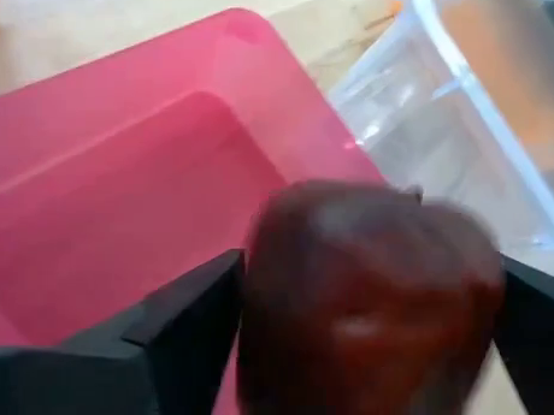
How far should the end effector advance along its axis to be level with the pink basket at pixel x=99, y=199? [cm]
About 9.8 centimeters
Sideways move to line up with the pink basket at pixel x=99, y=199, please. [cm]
13.3 centimeters to the left
